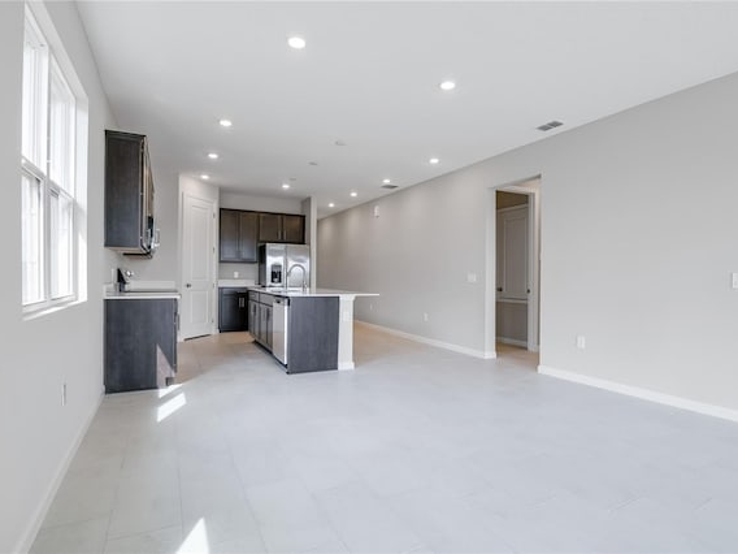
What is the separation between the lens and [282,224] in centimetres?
891

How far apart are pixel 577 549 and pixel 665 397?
9.12 feet

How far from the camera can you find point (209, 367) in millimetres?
5062

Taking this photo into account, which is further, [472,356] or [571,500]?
[472,356]

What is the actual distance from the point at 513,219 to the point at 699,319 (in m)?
3.80

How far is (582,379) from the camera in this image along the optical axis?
456 centimetres

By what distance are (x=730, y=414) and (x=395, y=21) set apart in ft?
13.1

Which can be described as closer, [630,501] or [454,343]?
[630,501]

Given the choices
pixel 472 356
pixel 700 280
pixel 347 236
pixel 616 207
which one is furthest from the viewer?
pixel 347 236

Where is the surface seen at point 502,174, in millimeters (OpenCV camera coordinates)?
(1789, -1371, 5657)

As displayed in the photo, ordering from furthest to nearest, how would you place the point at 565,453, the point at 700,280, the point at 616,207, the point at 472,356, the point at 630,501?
1. the point at 472,356
2. the point at 616,207
3. the point at 700,280
4. the point at 565,453
5. the point at 630,501

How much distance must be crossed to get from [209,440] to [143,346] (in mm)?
1689

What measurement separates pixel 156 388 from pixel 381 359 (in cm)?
277

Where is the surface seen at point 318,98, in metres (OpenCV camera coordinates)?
(-0.47, -1.68, 3.96)

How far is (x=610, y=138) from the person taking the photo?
4.32m

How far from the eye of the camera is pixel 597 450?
2776 millimetres

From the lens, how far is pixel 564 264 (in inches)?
189

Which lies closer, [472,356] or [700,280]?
[700,280]

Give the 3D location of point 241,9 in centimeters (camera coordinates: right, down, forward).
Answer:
(-81, -170, 267)

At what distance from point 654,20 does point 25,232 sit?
387cm

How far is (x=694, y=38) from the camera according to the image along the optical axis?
9.62ft

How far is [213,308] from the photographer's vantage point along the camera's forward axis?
7847mm

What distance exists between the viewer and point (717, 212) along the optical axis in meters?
3.52
